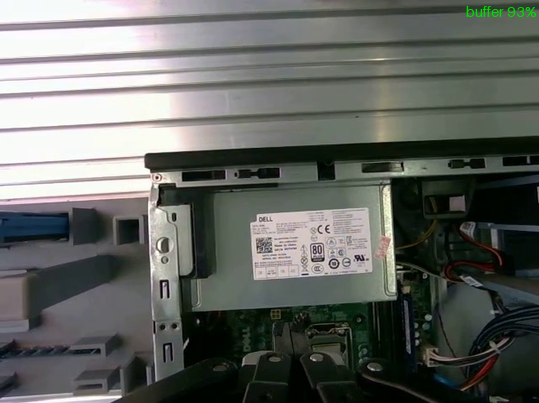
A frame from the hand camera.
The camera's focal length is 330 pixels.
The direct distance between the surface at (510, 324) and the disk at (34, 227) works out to 42.9 cm.
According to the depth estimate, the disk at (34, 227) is 27.9 cm from the camera.
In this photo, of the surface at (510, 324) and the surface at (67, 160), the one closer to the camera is the surface at (510, 324).
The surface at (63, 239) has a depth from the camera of 32.3 cm.
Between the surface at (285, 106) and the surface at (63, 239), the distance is 26.9 cm.
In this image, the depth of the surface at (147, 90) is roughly 37.3 cm.
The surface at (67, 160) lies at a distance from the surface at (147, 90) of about 11.9 cm.
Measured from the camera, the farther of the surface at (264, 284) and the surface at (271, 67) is the surface at (271, 67).
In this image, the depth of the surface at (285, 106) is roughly 37.6 cm.
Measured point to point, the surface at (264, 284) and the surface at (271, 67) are 26.3 cm apart.
